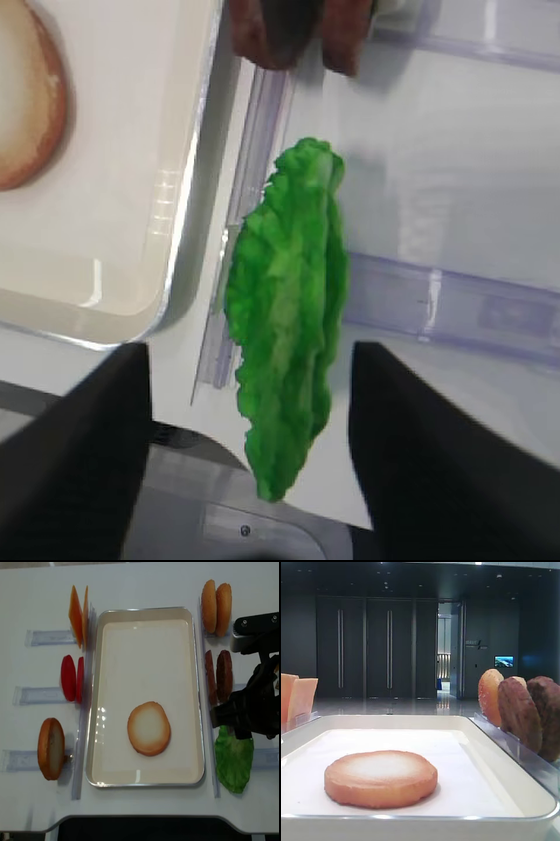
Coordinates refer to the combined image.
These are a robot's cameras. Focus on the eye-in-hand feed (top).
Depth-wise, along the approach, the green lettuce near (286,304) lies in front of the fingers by 66 mm.
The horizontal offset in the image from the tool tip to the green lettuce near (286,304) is 12 mm to the right.
